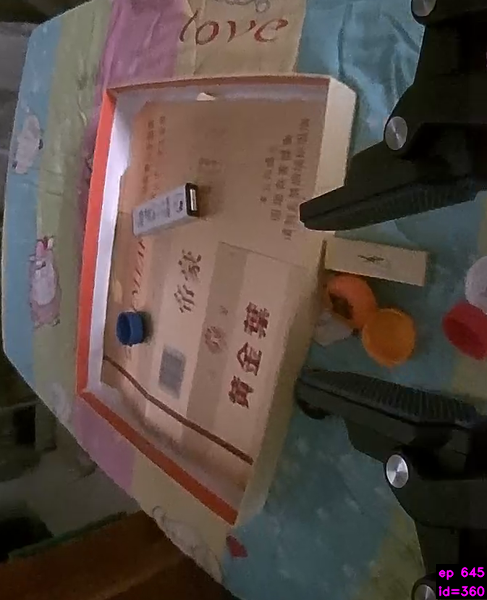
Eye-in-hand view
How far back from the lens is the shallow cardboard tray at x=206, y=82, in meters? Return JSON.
{"answer_m": 0.282}

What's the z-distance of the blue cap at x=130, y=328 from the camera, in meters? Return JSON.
{"answer_m": 0.396}

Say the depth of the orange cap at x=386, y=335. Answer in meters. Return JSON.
{"answer_m": 0.234}

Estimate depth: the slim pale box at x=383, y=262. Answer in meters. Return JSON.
{"answer_m": 0.225}

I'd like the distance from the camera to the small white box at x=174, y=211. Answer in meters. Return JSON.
{"answer_m": 0.324}

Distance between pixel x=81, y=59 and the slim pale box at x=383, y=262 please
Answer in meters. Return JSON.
{"answer_m": 0.422}

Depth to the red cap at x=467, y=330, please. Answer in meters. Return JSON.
{"answer_m": 0.192}

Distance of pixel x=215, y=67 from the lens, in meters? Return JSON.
{"answer_m": 0.308}

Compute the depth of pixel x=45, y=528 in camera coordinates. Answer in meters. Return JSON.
{"answer_m": 2.400}

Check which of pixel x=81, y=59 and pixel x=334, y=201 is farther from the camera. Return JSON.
{"answer": "pixel x=81, y=59"}

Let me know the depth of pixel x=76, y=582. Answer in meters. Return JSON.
{"answer_m": 0.322}

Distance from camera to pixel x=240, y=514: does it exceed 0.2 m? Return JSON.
{"answer": true}

